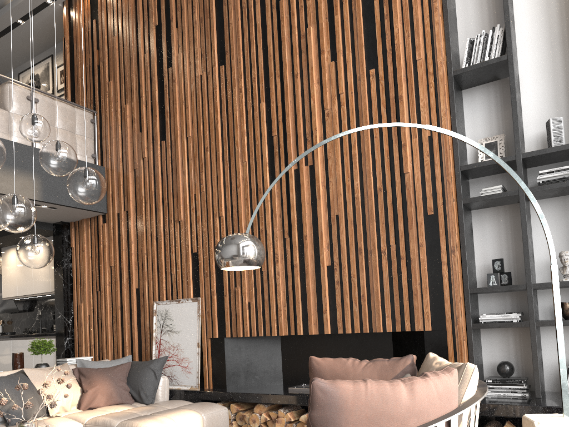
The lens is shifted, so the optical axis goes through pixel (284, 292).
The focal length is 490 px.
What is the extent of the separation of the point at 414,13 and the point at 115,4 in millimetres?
4127

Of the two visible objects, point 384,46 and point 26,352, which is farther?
point 26,352

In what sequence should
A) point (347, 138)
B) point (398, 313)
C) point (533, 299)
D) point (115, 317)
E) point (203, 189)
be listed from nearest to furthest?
point (533, 299) → point (398, 313) → point (347, 138) → point (203, 189) → point (115, 317)

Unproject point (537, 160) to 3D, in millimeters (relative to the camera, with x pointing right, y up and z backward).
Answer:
(2023, 1053, -3888)

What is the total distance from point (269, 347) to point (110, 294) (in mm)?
2304

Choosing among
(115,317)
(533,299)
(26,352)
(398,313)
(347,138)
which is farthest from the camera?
(26,352)

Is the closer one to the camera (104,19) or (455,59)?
(455,59)

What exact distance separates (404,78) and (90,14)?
4712mm

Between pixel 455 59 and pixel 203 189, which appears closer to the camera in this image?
pixel 455 59

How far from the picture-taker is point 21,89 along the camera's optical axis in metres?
5.52

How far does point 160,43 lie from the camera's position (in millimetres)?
5793

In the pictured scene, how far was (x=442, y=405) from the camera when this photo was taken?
2223 millimetres

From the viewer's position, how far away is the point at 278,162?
485 centimetres

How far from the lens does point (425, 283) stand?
4.01 metres

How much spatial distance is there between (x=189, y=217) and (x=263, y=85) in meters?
1.61

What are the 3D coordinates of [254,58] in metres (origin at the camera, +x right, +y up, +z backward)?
(-0.31, 2.41, -5.02)

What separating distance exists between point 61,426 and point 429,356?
3.11 meters

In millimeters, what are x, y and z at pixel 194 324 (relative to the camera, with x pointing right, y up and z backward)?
(-990, -347, -5332)

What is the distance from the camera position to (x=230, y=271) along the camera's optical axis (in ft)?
16.8

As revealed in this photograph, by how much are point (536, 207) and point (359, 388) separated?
164 centimetres

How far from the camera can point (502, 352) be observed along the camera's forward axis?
4.16 metres

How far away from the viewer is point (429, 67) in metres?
4.04

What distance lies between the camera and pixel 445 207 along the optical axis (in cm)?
396
